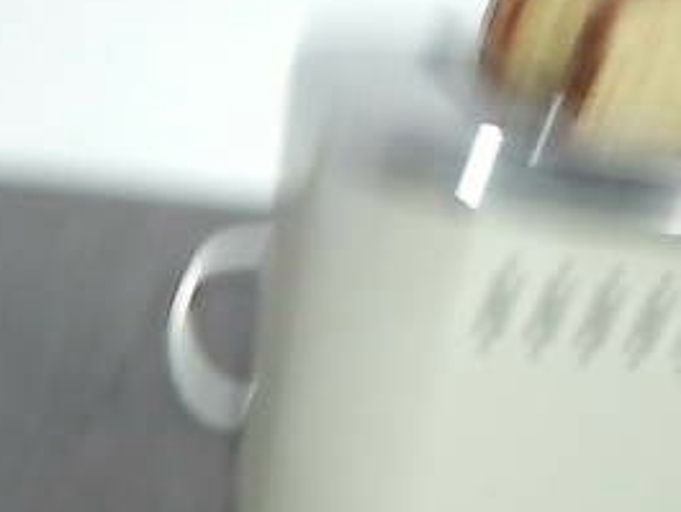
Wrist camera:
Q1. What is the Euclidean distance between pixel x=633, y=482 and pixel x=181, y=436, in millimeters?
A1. 245 mm or so.

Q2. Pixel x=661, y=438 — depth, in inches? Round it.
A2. I'd say 12 in.

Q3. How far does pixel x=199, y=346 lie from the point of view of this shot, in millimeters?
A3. That's 587 mm.

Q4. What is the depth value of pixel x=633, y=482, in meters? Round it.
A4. That's 0.31 m.

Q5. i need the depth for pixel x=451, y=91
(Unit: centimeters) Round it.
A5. Looks like 36 cm.

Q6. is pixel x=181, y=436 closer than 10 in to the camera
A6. No.

